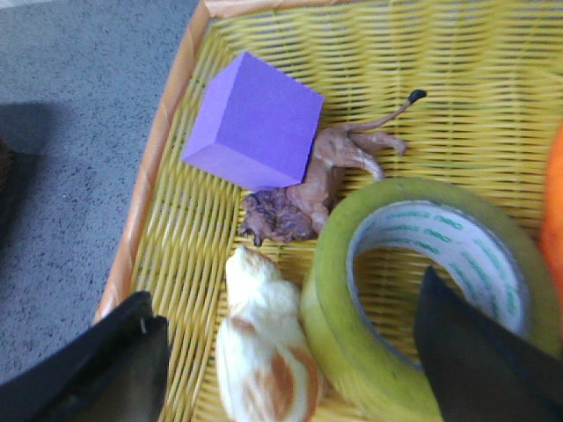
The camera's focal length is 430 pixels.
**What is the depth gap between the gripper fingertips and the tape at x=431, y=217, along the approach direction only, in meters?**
0.105 m

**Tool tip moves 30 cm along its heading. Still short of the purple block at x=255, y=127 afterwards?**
no

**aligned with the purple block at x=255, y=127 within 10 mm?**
no

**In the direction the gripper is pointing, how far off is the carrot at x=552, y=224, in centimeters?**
10.6 cm

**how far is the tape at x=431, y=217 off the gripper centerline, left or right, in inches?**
right 2.9 in

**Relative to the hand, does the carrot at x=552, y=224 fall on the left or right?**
right

